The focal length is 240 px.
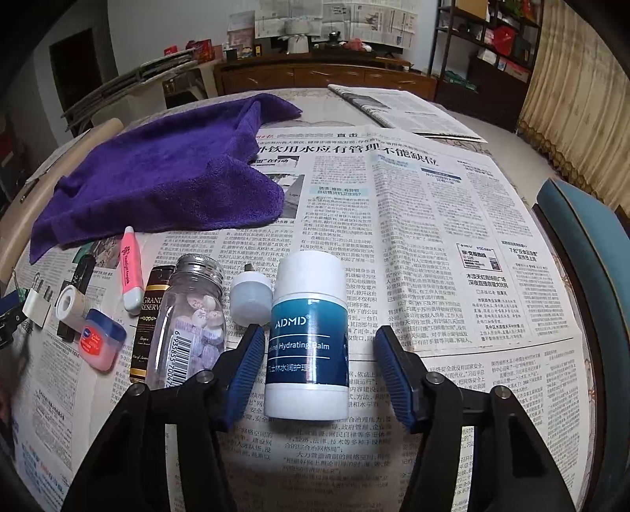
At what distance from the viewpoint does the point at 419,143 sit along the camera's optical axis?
0.821ft

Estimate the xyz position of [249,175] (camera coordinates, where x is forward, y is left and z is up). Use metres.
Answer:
(0.164, 0.052, 0.069)

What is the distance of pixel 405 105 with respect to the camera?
35.1 centimetres

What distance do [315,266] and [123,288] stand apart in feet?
0.44

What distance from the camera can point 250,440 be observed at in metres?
0.09

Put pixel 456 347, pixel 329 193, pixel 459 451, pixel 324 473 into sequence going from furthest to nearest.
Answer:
1. pixel 329 193
2. pixel 456 347
3. pixel 324 473
4. pixel 459 451

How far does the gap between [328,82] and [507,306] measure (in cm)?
204.7

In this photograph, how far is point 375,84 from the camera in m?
1.49

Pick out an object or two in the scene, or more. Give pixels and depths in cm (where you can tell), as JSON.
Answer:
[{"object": "pink tube", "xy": [129, 272], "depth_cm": 13.3}, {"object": "clear pill jar", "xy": [193, 323]}, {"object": "dark tube", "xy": [147, 315], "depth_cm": 11.8}, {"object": "pink tin", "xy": [100, 338]}, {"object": "small white bottle", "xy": [251, 295], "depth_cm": 11.1}, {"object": "blue chair", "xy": [586, 252]}]

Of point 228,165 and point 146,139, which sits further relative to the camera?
point 146,139

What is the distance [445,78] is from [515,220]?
2.20 m

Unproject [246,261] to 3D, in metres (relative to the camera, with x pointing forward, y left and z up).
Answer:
(0.153, 0.048, 0.005)

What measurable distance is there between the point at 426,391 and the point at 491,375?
78 mm

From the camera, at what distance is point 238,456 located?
0.09 m

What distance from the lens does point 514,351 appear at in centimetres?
11.1

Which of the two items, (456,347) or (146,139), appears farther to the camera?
(146,139)

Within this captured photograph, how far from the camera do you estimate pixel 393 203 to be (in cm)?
18.1

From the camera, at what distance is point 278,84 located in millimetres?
1531
